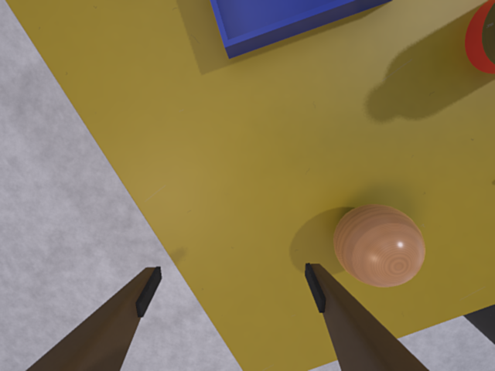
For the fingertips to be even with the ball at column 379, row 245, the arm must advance 5.8 cm.
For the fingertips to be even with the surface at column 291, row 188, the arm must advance 12.2 cm.
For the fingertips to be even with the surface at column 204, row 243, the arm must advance 12.4 cm.
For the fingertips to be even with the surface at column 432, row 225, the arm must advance 11.4 cm.
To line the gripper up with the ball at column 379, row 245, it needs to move 10.1 cm to the right.
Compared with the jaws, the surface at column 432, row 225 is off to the right.
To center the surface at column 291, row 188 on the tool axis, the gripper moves 5.0 cm to the right and 0.1 cm up.
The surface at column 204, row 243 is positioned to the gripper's left.
